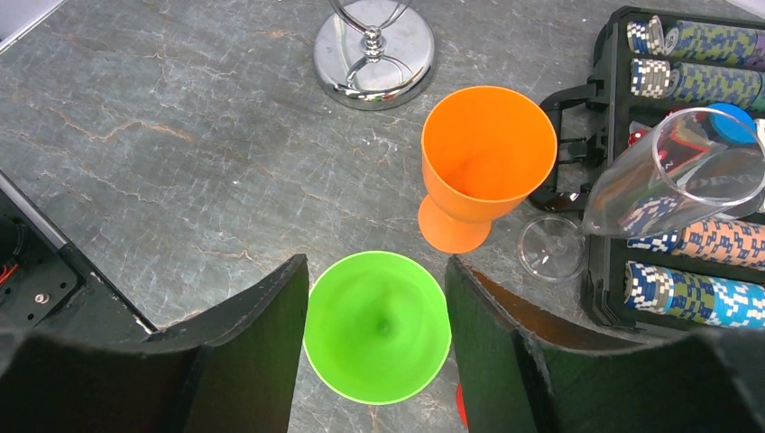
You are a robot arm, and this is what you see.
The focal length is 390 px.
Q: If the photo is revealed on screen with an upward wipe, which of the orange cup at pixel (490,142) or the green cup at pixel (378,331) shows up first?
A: the green cup
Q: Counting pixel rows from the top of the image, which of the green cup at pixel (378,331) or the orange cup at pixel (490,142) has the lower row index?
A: the orange cup
